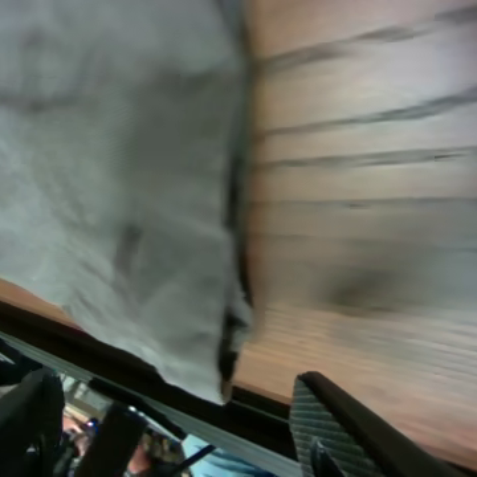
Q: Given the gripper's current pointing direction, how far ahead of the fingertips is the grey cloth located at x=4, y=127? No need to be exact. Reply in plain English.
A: Along the tool axis, the grey cloth located at x=4, y=127 sits beyond the tool tip by 2 centimeters.
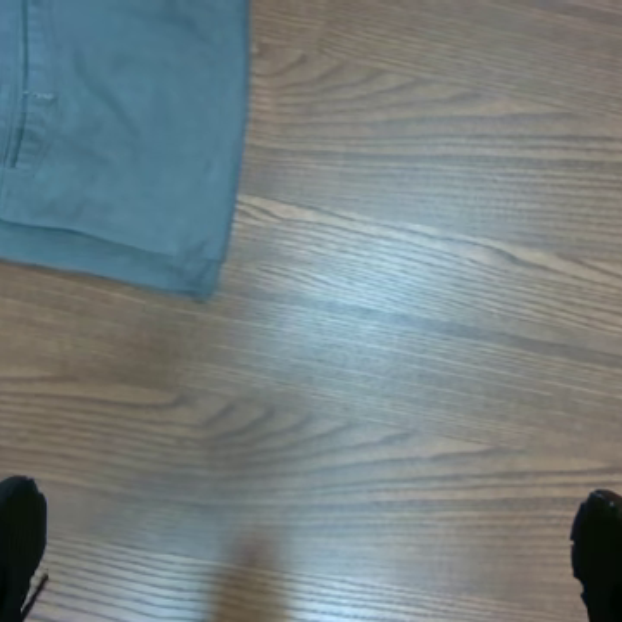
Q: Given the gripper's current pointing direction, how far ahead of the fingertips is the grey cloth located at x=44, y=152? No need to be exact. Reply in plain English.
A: Along the tool axis, the grey cloth located at x=44, y=152 sits beyond the tool tip by 34 centimeters.
